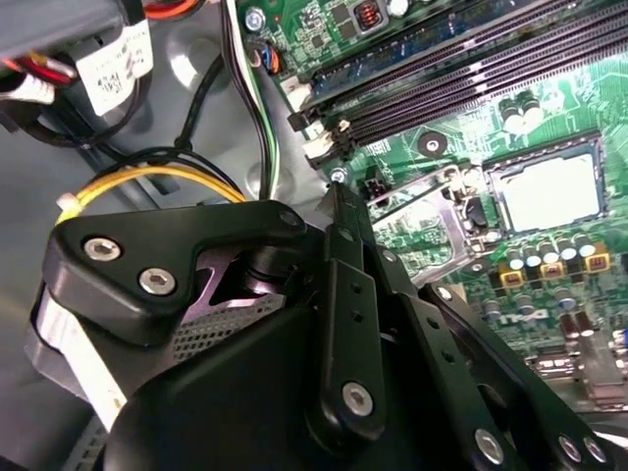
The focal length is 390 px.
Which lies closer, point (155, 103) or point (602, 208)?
point (602, 208)

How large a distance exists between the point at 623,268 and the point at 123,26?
0.739 ft

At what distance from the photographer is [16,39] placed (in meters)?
0.066

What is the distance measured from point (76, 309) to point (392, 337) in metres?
0.071

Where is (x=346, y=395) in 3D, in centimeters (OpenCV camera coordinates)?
(0.6, 2.7, 6.4)

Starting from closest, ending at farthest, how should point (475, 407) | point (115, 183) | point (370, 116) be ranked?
point (475, 407)
point (115, 183)
point (370, 116)

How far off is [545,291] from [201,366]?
0.199m

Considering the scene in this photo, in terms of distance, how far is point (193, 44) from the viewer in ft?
0.542

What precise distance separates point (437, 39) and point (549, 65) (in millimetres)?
48

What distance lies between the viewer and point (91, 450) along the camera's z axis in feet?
0.463

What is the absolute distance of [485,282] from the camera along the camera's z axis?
20.8 cm

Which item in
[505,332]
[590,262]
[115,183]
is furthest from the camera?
[505,332]

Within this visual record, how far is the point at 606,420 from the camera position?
0.177 meters

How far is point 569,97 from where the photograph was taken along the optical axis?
14.1cm

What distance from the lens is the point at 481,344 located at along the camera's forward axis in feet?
0.352

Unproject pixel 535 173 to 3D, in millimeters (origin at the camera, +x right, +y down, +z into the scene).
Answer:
(89, -24, 155)

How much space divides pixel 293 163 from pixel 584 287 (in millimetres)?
161

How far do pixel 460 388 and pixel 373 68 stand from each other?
9.4 centimetres

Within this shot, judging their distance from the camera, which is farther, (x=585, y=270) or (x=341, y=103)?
(x=585, y=270)

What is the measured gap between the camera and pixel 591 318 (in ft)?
0.688

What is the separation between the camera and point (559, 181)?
0.153 m

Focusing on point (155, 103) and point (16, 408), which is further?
point (155, 103)

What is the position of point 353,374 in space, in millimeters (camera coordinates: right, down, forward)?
(7, 25, 69)
